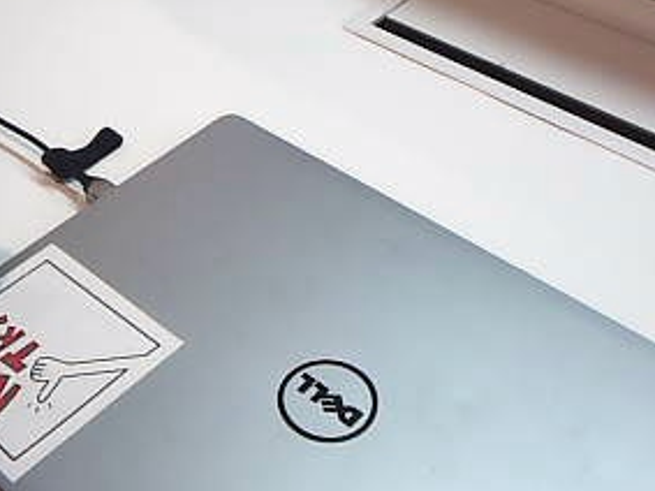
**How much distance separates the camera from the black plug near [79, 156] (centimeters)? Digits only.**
55.6

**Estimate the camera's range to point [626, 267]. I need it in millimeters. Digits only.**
523

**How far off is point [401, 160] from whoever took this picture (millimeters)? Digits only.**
574

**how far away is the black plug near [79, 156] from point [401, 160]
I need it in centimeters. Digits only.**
17.4

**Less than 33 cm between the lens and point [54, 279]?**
No.

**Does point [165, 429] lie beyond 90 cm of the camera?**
No.

